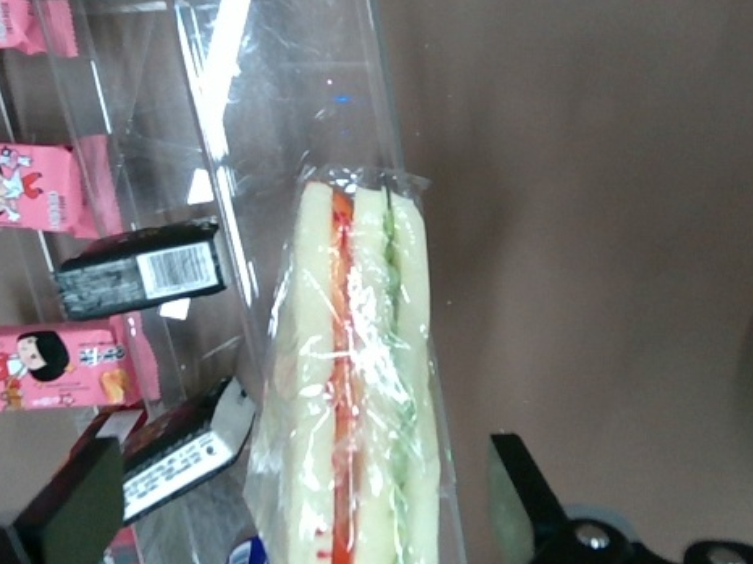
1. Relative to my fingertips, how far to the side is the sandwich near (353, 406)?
1.1 centimeters to the right.
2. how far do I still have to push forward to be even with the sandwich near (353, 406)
Around 4.1 centimeters.
